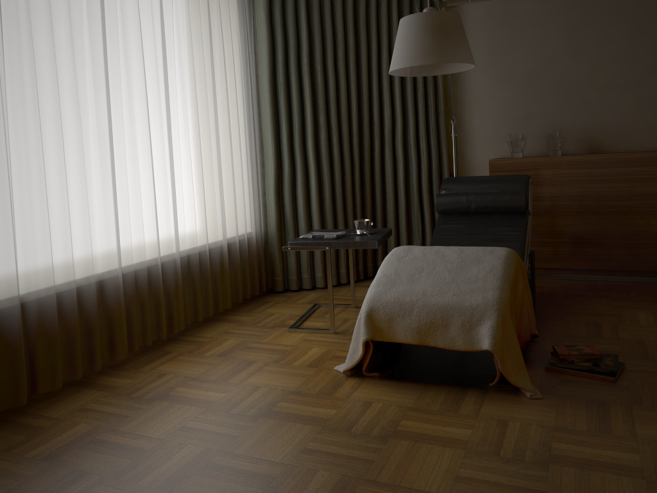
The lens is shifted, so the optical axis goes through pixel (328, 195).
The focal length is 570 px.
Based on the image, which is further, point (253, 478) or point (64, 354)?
point (64, 354)

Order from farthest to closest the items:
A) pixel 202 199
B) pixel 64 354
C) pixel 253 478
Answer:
1. pixel 202 199
2. pixel 64 354
3. pixel 253 478

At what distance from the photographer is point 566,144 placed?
14.5ft

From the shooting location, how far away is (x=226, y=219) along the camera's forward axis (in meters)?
3.76

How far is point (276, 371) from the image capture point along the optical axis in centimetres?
265

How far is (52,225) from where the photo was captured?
8.29ft

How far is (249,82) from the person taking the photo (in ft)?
13.2

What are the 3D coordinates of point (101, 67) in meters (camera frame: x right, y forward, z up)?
(-1.11, 2.76, 0.62)

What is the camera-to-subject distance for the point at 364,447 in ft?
6.33

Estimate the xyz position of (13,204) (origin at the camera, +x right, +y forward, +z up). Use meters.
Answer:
(-1.31, 2.35, -0.04)

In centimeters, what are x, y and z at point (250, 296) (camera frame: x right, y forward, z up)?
(-54, 392, -70)

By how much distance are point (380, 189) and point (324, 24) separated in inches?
52.2

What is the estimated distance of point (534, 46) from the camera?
4.47 m

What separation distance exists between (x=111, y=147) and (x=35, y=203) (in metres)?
0.50

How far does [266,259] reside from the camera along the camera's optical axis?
419 cm

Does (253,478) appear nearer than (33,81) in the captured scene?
Yes

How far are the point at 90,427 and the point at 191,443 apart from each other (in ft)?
1.50

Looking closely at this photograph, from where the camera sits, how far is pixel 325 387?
2446 millimetres

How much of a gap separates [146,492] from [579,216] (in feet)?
11.1

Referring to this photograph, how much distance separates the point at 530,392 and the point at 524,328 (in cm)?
43

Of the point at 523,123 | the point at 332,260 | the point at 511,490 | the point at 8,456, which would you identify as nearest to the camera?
the point at 511,490

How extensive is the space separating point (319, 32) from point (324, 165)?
0.98 metres

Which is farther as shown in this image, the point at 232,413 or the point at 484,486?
the point at 232,413
